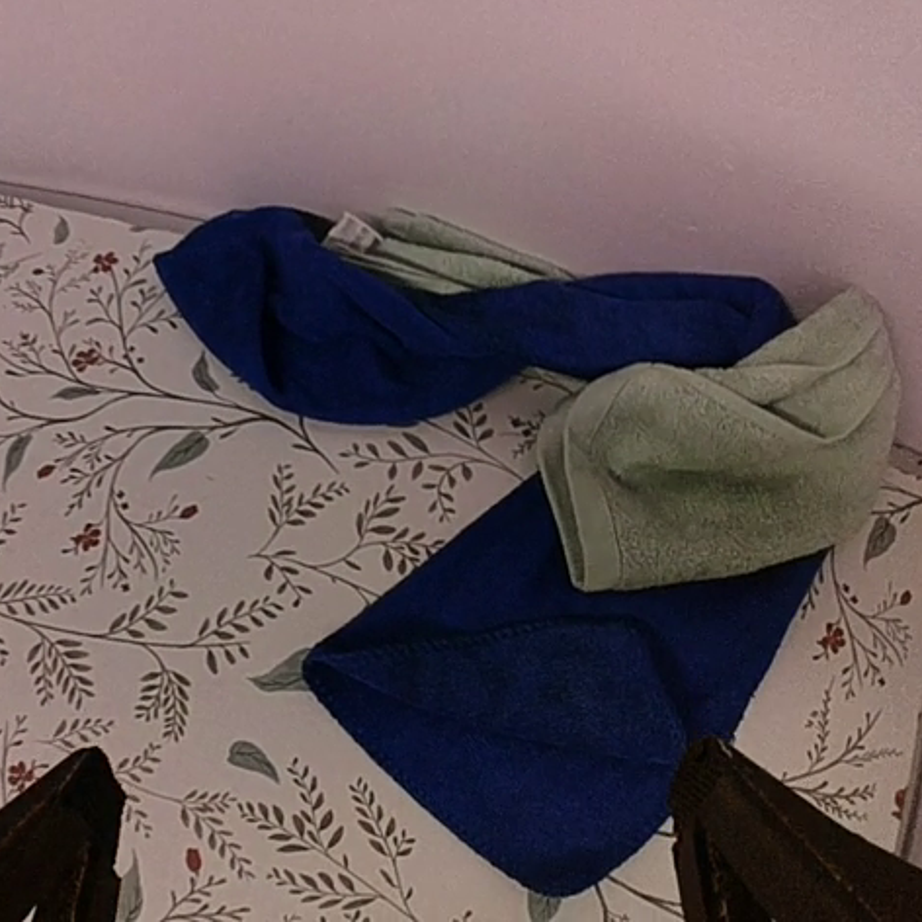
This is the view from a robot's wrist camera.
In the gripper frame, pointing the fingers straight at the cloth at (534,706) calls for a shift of 53 mm to the right and 96 mm down.
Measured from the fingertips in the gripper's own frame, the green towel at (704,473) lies 133 mm to the right, 33 mm down and 169 mm forward.
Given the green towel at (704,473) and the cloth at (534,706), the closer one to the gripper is the cloth.
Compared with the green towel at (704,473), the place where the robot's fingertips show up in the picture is lower.
